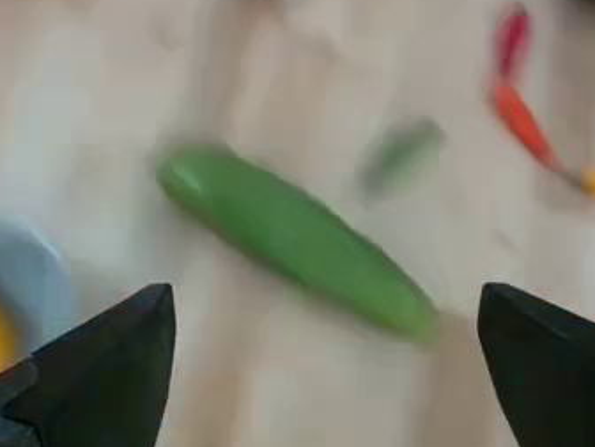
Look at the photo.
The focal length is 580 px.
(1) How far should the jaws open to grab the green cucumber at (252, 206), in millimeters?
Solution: It's about 41 millimeters across.
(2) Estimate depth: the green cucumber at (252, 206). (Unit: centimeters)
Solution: That's 28.6 centimeters.
